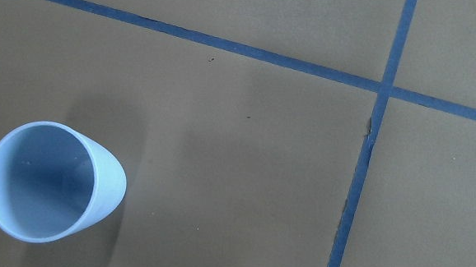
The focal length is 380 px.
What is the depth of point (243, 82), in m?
0.35
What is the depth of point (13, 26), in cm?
37.1
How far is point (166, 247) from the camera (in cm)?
33.9
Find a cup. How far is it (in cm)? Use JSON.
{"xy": [53, 182], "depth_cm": 32.9}
